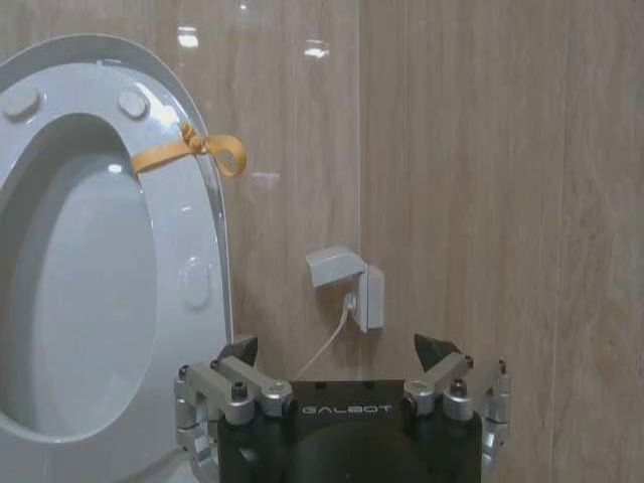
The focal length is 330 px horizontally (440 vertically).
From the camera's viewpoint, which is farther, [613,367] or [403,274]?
[403,274]

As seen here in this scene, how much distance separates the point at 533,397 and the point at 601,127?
0.757 ft

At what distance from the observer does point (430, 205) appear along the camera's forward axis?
0.568m

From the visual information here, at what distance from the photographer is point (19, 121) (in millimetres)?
412

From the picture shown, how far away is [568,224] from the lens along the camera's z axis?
0.326 m

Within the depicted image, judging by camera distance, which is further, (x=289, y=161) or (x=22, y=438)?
(x=289, y=161)

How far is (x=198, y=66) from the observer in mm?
729

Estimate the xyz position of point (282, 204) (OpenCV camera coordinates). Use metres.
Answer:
(-0.103, -0.074, 0.766)

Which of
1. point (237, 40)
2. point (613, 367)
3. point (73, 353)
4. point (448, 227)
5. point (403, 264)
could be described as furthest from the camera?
point (237, 40)

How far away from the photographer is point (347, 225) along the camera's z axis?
79.3 centimetres

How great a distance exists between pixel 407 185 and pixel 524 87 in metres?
0.277

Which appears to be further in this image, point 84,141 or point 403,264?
point 403,264

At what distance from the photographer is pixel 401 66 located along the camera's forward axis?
644 mm

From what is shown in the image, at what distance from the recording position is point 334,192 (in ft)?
2.586

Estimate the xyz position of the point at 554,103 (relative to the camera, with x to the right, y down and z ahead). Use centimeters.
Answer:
(23.9, -11.2, 33.5)

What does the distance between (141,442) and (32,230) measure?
10.03 inches

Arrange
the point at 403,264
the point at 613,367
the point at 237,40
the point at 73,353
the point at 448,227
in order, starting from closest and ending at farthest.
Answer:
the point at 613,367 < the point at 73,353 < the point at 448,227 < the point at 403,264 < the point at 237,40

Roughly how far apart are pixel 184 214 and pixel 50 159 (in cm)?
19.6

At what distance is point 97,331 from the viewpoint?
1.443ft

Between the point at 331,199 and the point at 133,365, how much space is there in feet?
1.604

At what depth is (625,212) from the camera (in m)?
0.274

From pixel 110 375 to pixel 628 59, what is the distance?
0.625m

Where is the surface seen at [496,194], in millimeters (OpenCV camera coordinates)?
(223, -51, 421)
